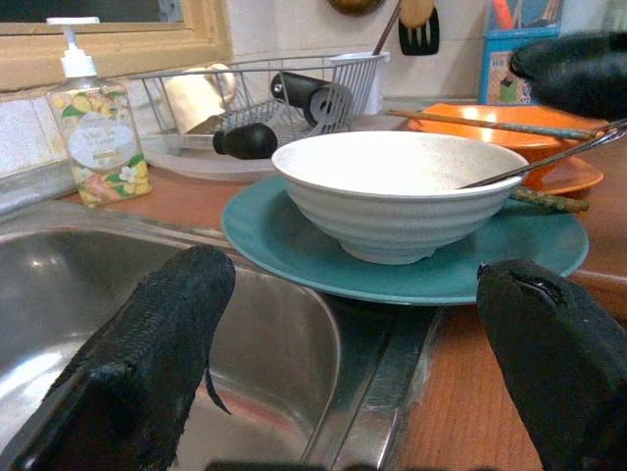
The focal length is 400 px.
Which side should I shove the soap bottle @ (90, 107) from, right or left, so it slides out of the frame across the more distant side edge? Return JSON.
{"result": "left"}

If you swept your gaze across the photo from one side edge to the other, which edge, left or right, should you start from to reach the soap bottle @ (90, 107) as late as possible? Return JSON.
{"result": "right"}

